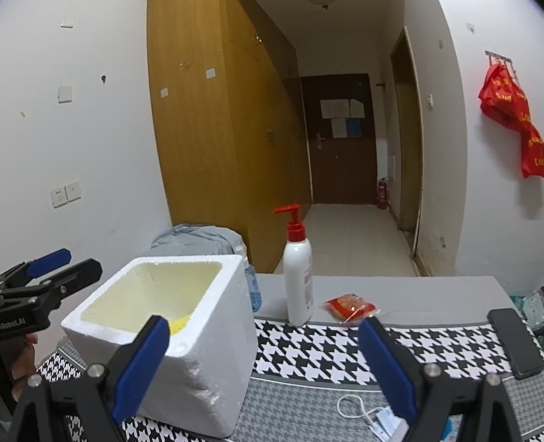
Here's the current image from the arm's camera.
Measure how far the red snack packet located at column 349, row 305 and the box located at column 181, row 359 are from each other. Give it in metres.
0.315
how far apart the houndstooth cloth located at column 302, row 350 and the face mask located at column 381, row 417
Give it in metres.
0.167
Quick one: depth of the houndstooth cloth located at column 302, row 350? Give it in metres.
0.340
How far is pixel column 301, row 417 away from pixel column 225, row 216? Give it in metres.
1.418
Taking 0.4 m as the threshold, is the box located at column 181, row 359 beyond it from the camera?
no
